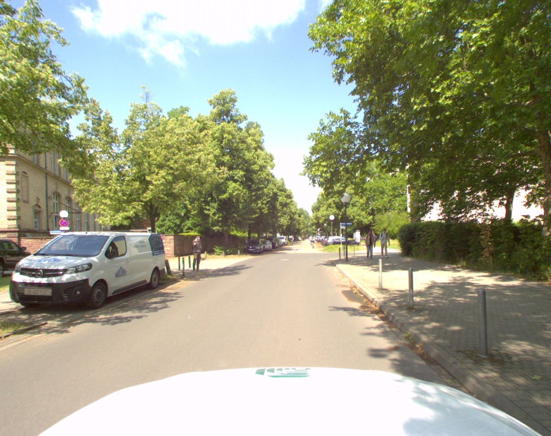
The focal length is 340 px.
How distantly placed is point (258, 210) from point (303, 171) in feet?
75.4

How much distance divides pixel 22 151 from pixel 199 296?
5.22 meters

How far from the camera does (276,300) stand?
8386 mm

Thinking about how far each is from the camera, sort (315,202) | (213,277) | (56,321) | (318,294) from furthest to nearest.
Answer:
(315,202) → (213,277) → (318,294) → (56,321)

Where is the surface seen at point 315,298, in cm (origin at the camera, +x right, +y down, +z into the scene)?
(104, 208, 879)

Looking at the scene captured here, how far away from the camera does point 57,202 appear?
33.1 meters

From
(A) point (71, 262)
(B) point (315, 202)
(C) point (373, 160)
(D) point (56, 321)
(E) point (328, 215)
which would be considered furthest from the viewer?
(B) point (315, 202)

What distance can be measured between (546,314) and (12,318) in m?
10.3

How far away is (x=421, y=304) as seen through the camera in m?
6.93

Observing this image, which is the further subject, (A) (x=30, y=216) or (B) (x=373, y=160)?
(A) (x=30, y=216)

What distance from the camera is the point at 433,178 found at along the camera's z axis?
27.9 metres

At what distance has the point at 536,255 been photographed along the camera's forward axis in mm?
10793

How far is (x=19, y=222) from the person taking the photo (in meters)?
26.7

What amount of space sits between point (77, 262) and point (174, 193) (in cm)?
714

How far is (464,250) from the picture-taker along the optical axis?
16.5m

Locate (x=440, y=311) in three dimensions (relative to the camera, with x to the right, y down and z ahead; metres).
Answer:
(3.06, 1.71, 6.23)

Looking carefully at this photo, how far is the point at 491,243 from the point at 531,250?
3417 millimetres

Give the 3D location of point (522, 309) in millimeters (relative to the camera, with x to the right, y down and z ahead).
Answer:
(4424, 1631, 5976)

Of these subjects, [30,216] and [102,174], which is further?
[30,216]

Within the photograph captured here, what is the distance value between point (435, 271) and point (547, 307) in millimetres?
6500

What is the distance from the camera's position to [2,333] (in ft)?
19.1

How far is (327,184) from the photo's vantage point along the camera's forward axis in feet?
58.1

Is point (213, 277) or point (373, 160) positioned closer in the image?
point (213, 277)
